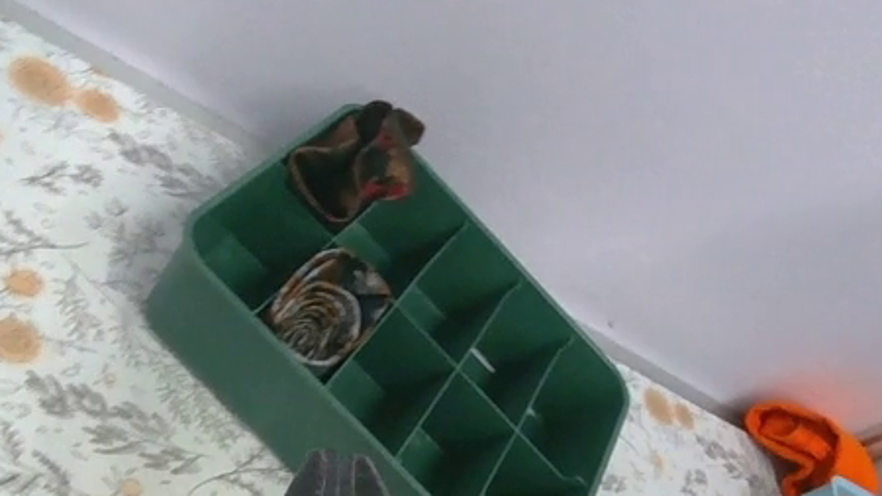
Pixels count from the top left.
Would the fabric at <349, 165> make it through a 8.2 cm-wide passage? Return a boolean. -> true
